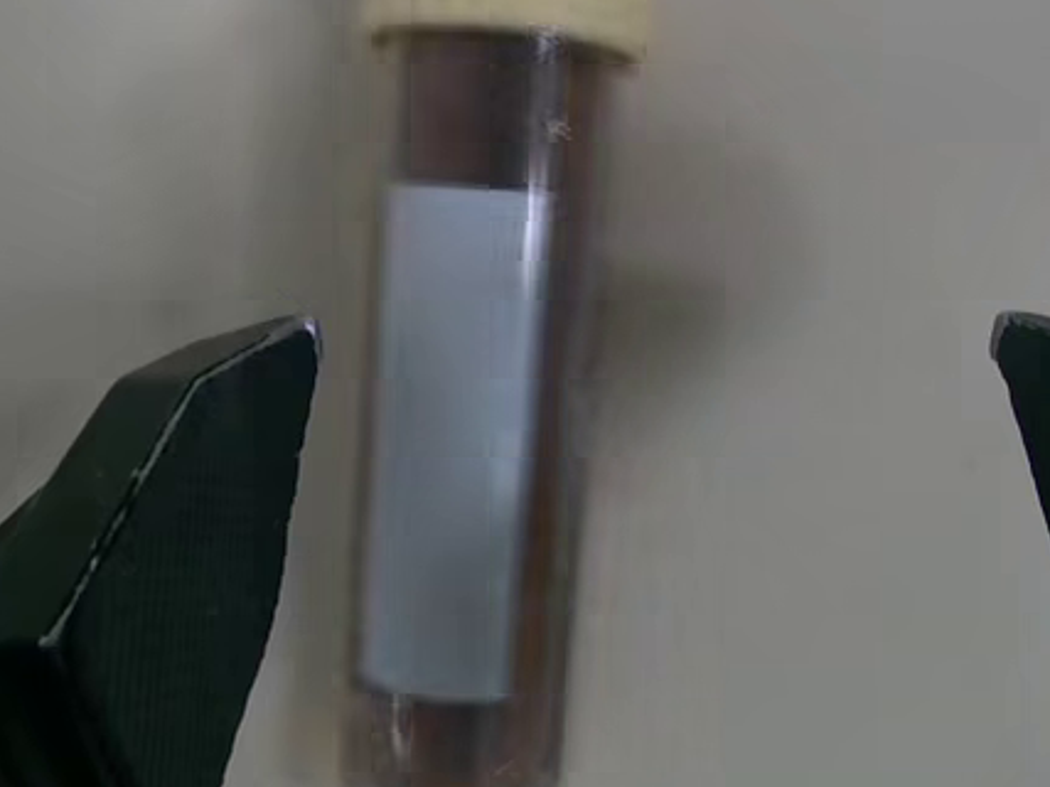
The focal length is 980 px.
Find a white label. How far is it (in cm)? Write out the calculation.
Location: (461, 320)
Endpoints: (437, 697), (469, 191)
Span in pixels = sqrt((469 - 437)**2 + (697 - 191)**2) = 507 px
Physical span ~ 6.1 cm
Depth = focal length * physical span / span in pixels = 980 * 6.1 / 507 = 11.8 cm
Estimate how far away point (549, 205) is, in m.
0.12
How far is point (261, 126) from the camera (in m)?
0.13
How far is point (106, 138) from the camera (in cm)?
12.8
